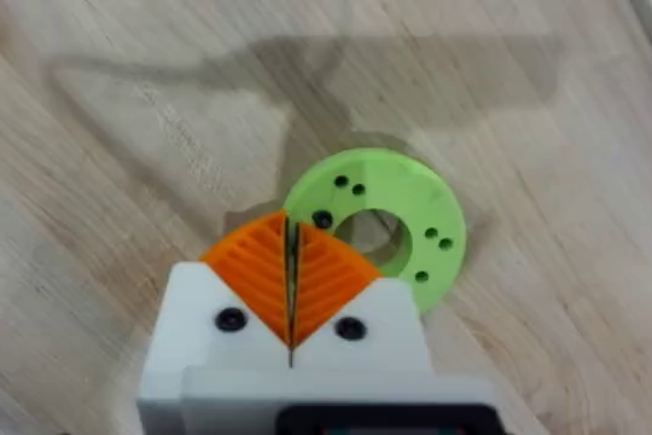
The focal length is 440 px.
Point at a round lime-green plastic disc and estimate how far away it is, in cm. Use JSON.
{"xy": [365, 179], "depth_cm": 20.8}
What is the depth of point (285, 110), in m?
0.211
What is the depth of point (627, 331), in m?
0.239
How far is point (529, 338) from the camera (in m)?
0.241
